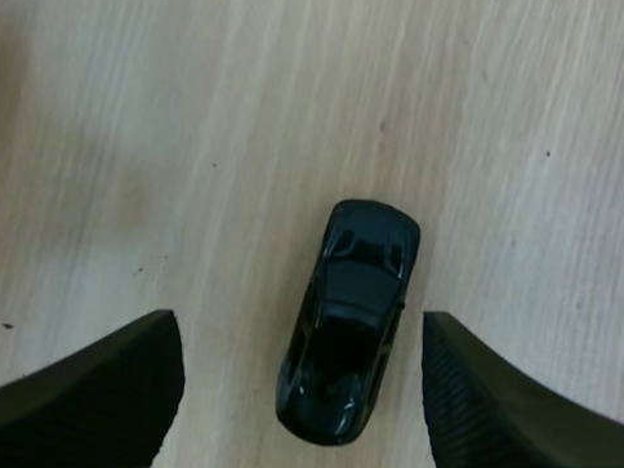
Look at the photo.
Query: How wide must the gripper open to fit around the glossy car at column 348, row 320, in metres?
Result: 0.026 m
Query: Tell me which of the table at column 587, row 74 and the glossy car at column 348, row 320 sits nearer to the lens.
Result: the glossy car
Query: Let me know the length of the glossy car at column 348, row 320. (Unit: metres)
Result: 0.067 m
